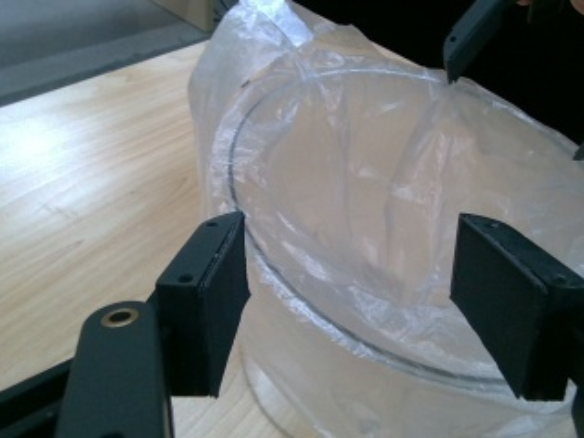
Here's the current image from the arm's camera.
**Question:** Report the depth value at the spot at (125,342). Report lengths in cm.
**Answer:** 6.2 cm

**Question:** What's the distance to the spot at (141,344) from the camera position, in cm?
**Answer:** 6.2 cm

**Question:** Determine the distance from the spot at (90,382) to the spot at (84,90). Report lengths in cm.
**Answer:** 44.3 cm

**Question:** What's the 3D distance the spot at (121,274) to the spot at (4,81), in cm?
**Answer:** 159.4 cm

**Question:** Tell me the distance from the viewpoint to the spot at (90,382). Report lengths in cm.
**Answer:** 5.5 cm

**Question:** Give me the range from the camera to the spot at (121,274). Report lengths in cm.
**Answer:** 28.6 cm

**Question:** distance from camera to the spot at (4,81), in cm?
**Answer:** 148.0 cm

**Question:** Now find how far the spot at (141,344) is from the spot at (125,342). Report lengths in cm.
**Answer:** 0.3 cm

